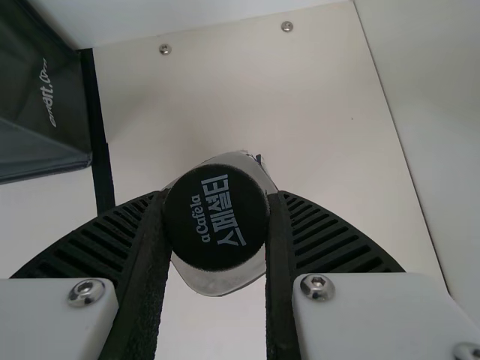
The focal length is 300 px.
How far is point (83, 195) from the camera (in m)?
0.297
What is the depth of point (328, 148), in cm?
30.9
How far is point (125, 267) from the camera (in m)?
0.077
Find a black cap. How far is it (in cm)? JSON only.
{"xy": [215, 211], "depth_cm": 10.2}
